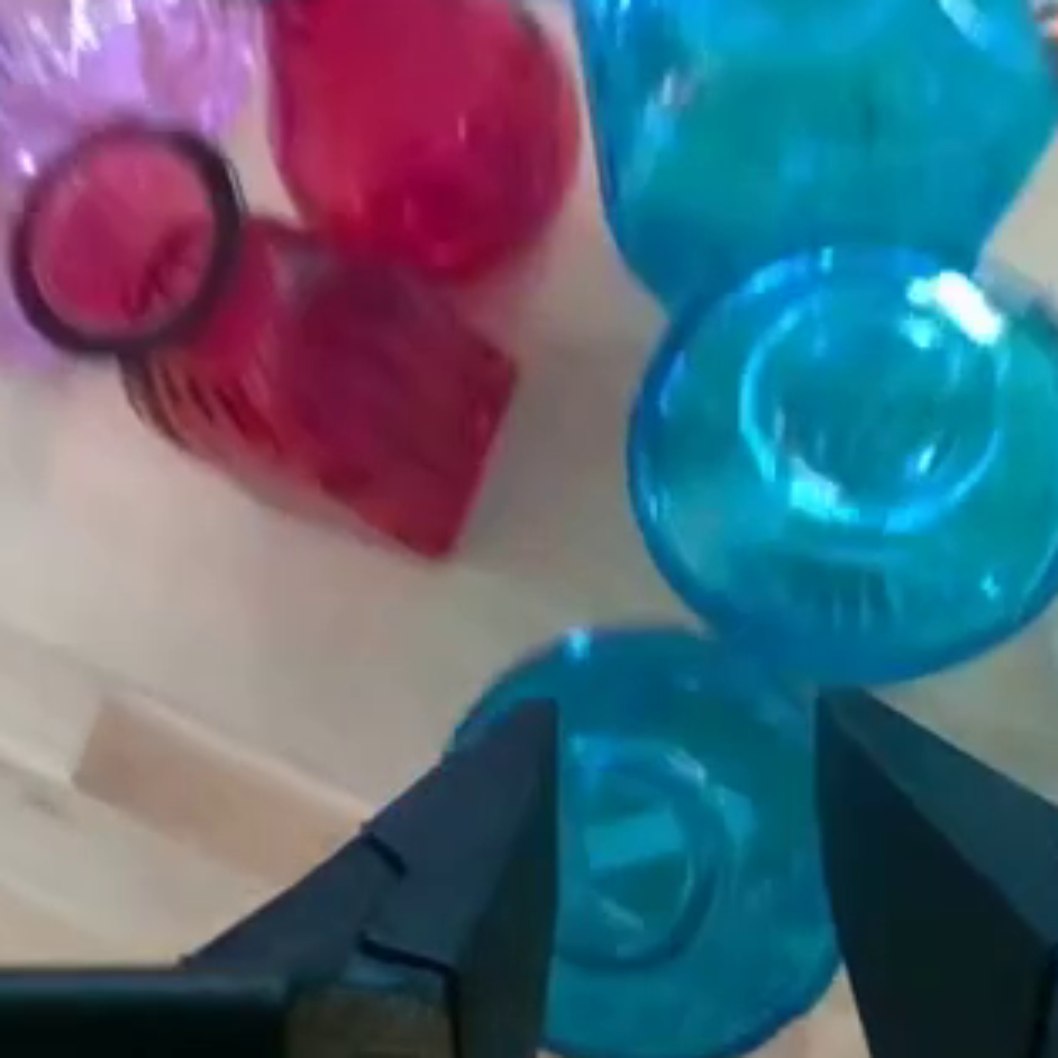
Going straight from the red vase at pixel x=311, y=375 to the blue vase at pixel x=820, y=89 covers 9.3 cm.
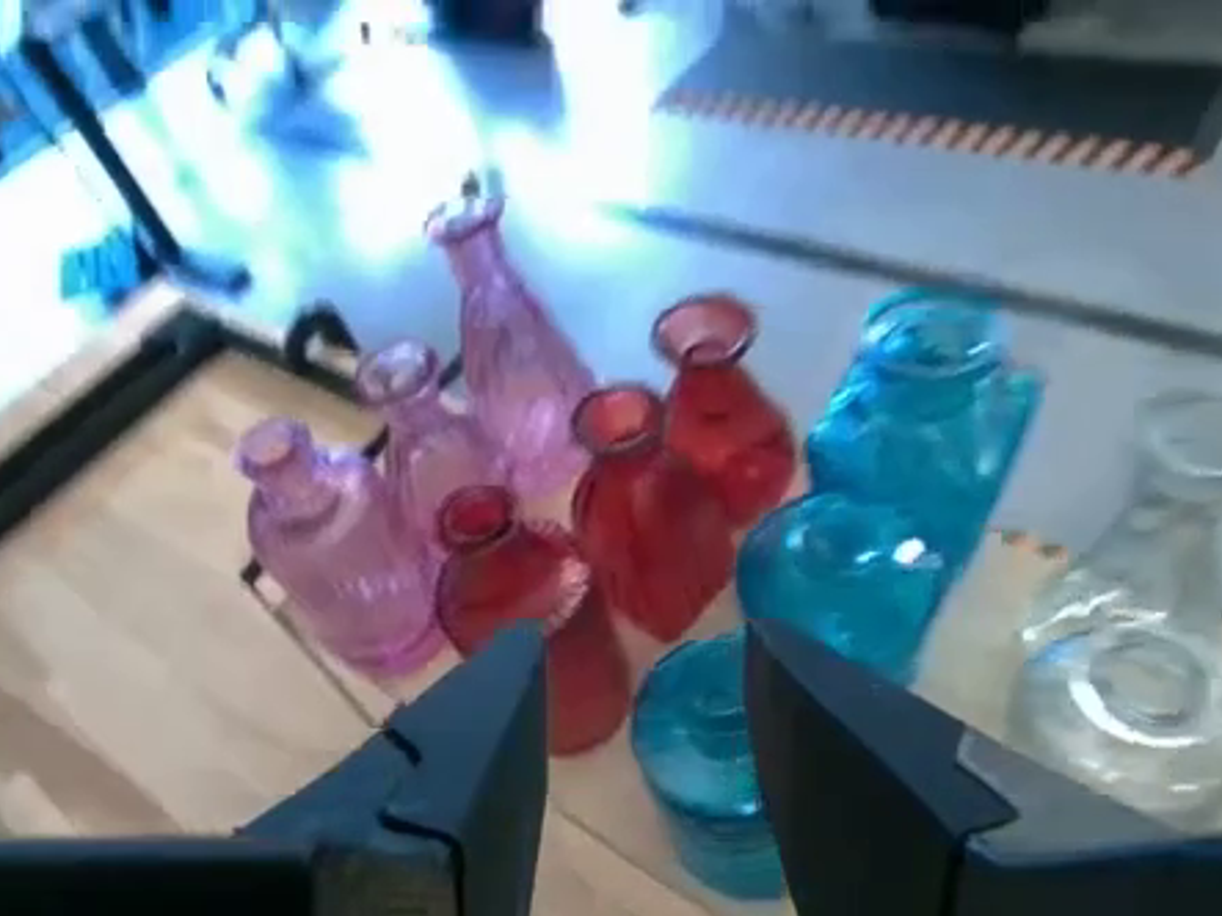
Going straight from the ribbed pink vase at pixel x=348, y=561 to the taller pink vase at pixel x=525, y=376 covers 12.9 cm.
